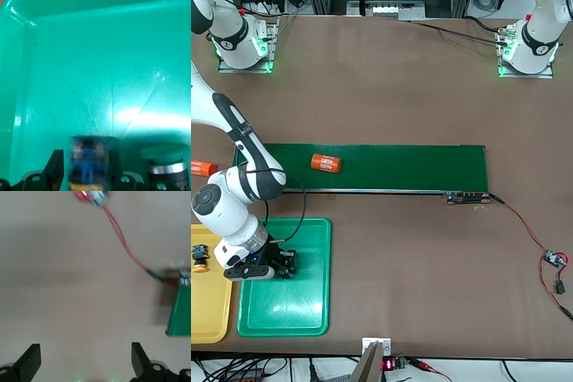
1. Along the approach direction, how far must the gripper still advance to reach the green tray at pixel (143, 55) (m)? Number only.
0.047
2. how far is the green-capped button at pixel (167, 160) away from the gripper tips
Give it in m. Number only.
0.061
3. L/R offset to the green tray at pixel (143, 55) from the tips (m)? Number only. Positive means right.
+0.052
